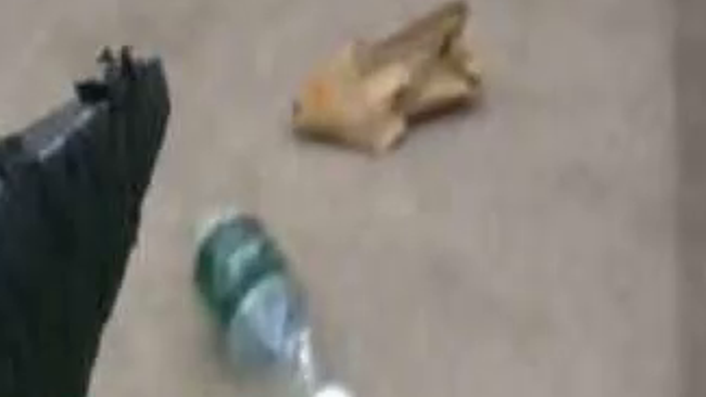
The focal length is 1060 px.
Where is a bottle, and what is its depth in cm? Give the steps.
Pixel: (248, 285)
Edge pixels: (229, 361), (309, 323)
Apparent size = sqrt((309 - 229)^2 + (361 - 323)^2) = 89 px
Actual size: about 5.6 cm
Depth = focal length * actual size / apparent size = 1060 * 5.6 / 89 = 66.7 cm
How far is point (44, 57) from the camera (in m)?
1.03
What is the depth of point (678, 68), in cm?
111.8
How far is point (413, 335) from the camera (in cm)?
76.8
